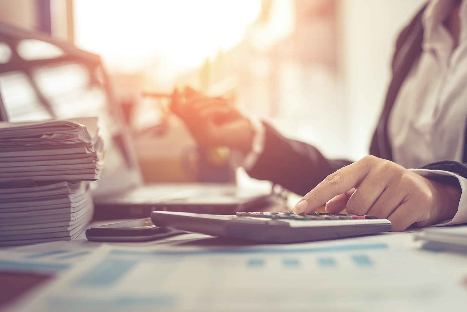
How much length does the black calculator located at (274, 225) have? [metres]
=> Probably 0.179 metres.
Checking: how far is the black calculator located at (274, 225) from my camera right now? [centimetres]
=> It's 29.5 centimetres away.
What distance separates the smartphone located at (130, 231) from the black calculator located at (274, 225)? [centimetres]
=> Straight line: 11.7 centimetres.
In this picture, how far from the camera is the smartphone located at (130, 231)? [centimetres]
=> 32.2 centimetres.
